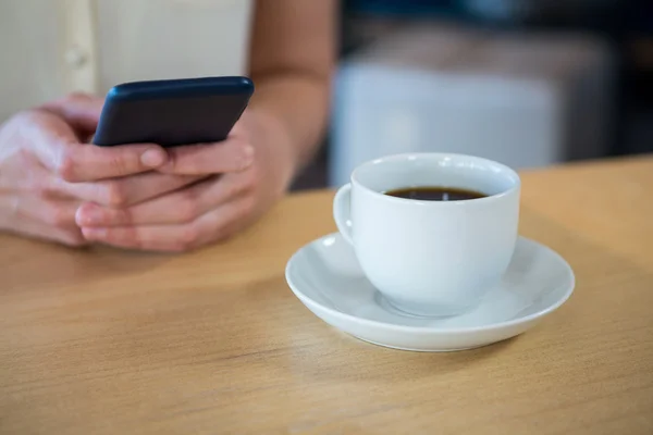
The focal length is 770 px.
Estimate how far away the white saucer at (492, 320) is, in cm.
52.8
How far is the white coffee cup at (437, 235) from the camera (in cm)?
48.9
